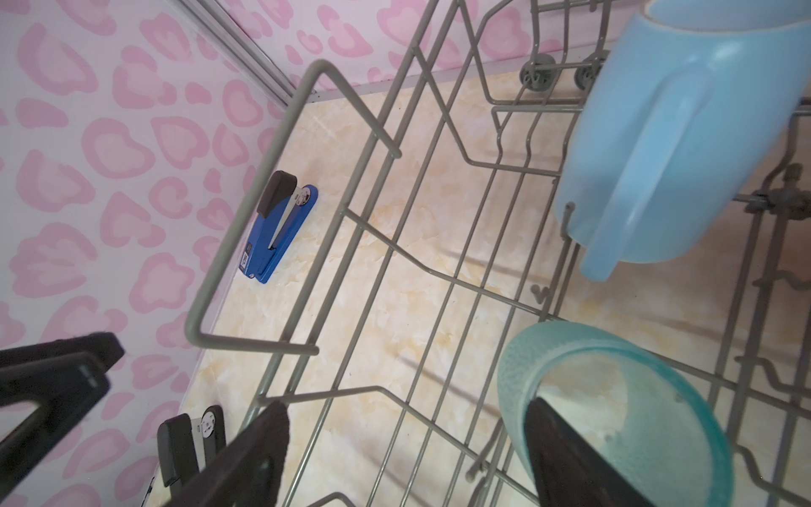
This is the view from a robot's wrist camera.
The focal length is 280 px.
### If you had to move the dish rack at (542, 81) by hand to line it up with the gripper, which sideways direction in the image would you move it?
left

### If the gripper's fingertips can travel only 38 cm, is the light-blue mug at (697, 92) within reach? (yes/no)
yes

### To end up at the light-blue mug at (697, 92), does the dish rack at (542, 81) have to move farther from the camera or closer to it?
closer

